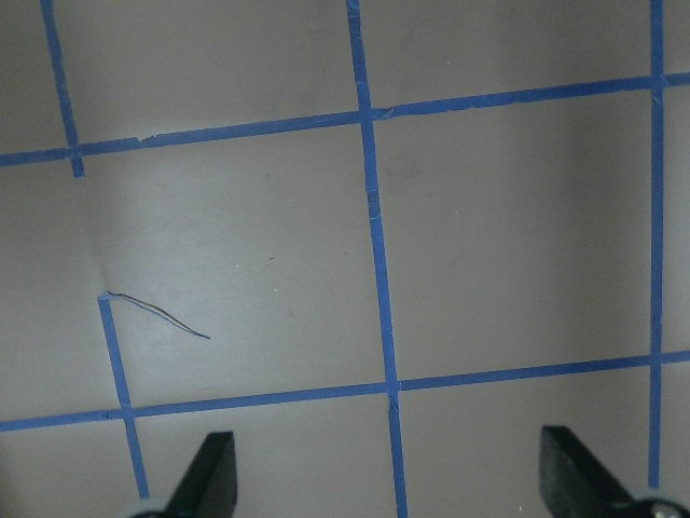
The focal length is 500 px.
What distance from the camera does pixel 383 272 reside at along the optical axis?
1.441ft

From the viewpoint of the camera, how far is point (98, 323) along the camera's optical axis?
0.45 m

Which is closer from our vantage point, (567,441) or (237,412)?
(567,441)

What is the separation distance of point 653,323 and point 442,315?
189mm

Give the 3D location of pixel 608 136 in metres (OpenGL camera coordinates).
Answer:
(0.217, 0.102, -0.415)

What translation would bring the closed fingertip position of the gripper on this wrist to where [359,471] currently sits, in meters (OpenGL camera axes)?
(0.000, -0.144, -0.317)

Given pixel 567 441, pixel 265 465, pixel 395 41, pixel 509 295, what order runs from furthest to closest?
pixel 265 465
pixel 509 295
pixel 395 41
pixel 567 441

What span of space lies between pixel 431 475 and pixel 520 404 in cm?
10.8

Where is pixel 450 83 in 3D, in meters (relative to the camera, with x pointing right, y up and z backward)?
(0.084, 0.143, -0.408)

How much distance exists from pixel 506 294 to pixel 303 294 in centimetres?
17.9

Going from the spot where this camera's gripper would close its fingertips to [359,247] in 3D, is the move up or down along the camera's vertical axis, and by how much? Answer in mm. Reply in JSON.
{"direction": "up", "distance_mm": 68}

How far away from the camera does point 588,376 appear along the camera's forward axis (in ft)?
1.50

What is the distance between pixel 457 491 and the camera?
0.48 metres

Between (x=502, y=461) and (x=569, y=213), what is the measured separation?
0.24 meters

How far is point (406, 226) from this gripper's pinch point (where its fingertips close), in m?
0.29

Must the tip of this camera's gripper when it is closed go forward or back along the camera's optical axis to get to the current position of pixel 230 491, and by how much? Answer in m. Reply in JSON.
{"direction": "back", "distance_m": 0.022}

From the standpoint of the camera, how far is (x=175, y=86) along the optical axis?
41.1 centimetres

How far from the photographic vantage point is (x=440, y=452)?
0.47 m

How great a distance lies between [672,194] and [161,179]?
43.4 cm

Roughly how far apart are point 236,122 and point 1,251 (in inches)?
9.39

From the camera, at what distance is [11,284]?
444 mm

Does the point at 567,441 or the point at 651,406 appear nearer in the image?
the point at 567,441

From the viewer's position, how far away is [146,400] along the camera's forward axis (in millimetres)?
465

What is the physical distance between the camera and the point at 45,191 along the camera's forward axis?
0.43 meters

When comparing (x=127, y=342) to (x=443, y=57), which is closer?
(x=443, y=57)

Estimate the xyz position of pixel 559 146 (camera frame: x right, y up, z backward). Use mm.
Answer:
(176, 94, -417)

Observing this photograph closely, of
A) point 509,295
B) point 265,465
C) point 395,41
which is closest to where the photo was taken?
point 395,41
